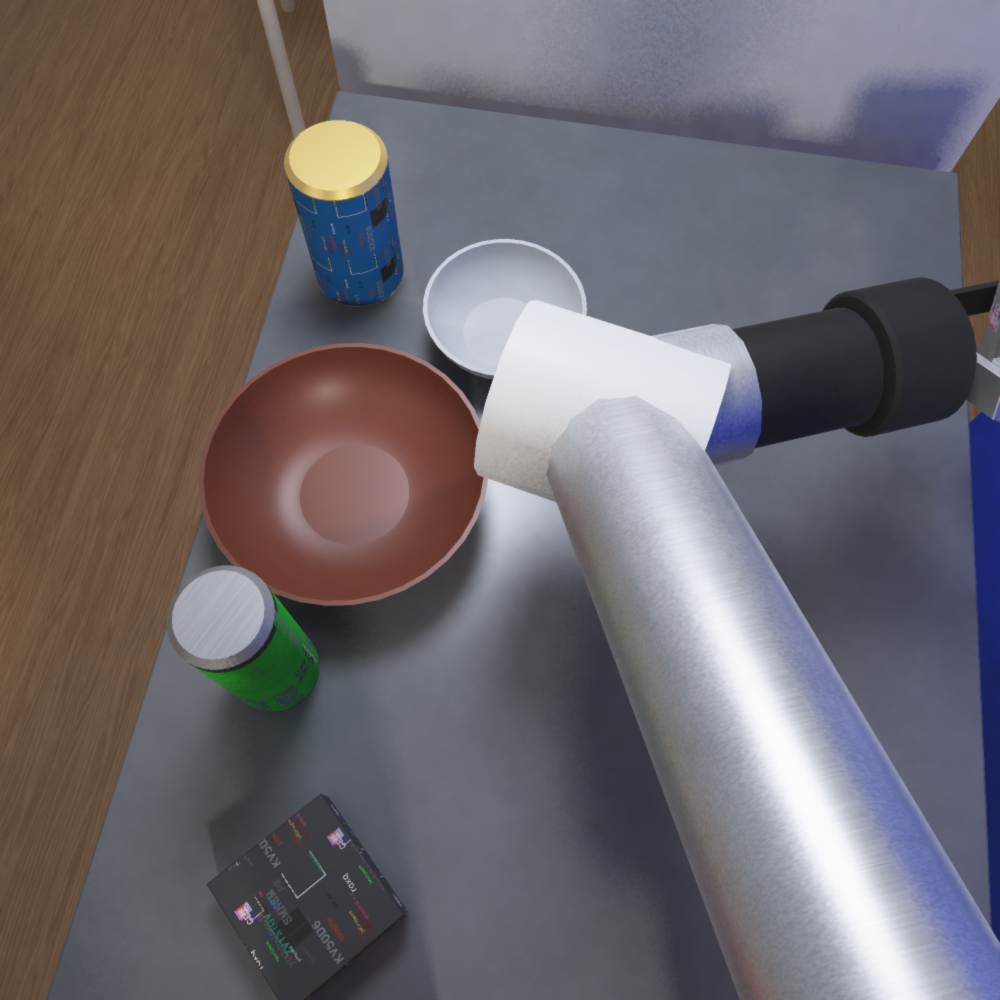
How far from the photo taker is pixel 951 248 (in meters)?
0.690

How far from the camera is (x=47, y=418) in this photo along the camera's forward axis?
156.9 cm

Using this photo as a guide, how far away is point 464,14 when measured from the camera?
0.701 metres

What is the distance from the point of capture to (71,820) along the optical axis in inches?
51.61

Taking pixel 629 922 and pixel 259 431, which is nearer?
pixel 629 922

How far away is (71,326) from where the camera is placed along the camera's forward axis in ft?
5.392

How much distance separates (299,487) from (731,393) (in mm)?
307

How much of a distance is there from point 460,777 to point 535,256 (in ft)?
1.201

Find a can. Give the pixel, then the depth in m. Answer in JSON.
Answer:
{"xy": [243, 638], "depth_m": 0.430}

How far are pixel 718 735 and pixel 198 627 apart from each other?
265 mm

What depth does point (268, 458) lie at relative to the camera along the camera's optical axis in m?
0.601

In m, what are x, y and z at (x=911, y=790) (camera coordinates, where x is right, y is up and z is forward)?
(0.248, -0.175, 0.534)

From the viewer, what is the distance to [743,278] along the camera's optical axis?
677 mm

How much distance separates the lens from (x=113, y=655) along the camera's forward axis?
140.7cm

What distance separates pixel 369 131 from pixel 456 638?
0.332 metres

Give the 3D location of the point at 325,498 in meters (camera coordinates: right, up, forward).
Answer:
(-0.118, 0.001, 0.599)

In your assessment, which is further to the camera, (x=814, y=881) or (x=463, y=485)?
(x=463, y=485)

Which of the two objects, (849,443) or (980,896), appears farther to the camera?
(849,443)

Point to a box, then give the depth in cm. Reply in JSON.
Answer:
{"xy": [307, 900], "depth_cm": 48.2}
